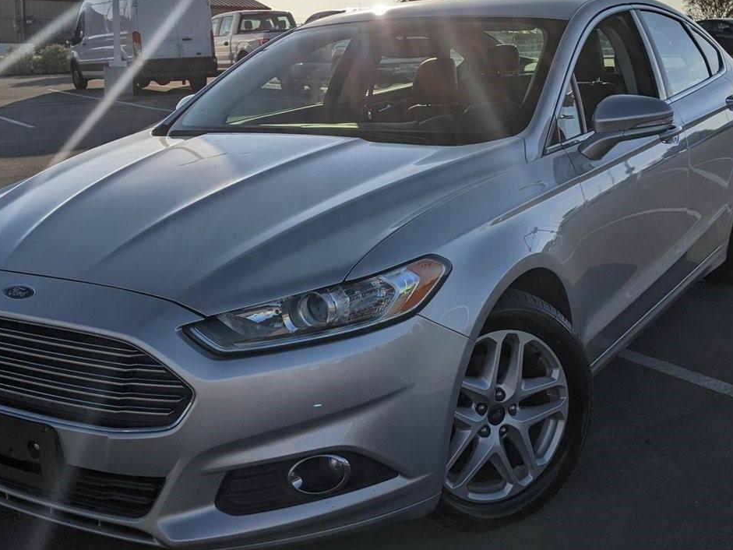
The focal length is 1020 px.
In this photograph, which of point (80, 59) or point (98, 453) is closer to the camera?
point (98, 453)

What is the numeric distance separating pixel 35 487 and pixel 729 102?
3968 millimetres

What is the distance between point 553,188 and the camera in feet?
10.9

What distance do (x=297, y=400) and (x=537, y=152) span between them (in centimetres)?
135

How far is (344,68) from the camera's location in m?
4.68

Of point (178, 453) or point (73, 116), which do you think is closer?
point (178, 453)

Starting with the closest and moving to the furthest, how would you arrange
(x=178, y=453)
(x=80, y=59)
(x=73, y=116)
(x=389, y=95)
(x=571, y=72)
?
1. (x=178, y=453)
2. (x=571, y=72)
3. (x=389, y=95)
4. (x=73, y=116)
5. (x=80, y=59)

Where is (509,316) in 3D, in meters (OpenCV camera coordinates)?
(0.42, 0.12, 2.98)

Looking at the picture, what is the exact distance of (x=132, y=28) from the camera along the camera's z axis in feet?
72.0

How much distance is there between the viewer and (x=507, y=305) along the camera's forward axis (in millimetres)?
2992

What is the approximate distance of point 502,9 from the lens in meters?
4.23

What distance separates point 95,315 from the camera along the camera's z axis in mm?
2593

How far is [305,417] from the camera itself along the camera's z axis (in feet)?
8.40

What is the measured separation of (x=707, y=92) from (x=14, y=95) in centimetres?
2129

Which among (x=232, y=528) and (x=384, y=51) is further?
(x=384, y=51)

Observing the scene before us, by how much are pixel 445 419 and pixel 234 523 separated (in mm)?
617

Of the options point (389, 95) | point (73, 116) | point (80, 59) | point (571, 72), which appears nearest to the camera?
point (571, 72)

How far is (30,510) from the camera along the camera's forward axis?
9.12 ft

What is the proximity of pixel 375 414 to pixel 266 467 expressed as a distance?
0.31 meters

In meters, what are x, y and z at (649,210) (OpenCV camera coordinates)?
(1.13, -0.26, 4.06)

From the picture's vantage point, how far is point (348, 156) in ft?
11.4

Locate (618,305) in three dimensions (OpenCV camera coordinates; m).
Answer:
(0.95, 0.12, 3.84)

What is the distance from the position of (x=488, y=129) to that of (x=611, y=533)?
1.41 meters
